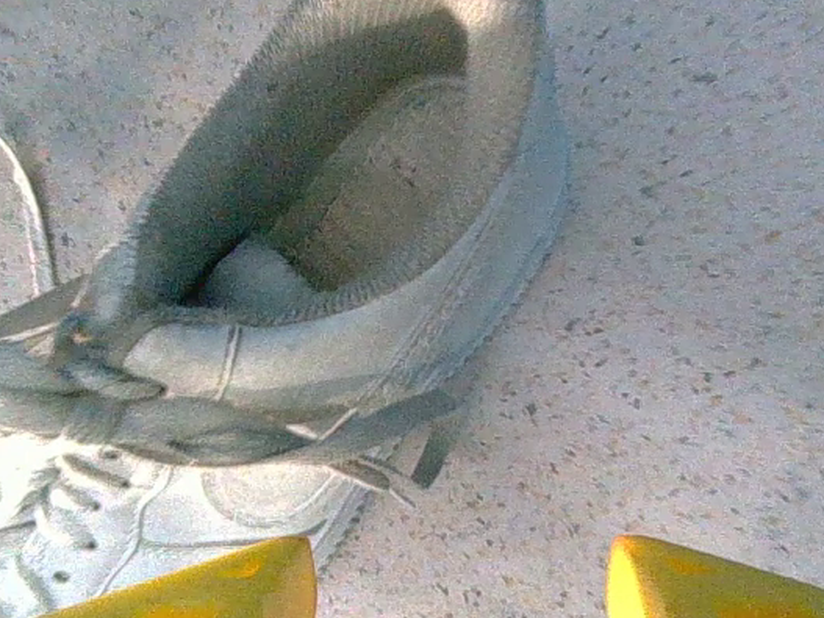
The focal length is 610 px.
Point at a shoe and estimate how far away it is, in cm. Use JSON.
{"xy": [207, 396], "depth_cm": 12.1}
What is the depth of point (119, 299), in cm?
12.0
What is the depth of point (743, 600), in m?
0.070
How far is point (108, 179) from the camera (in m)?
0.236
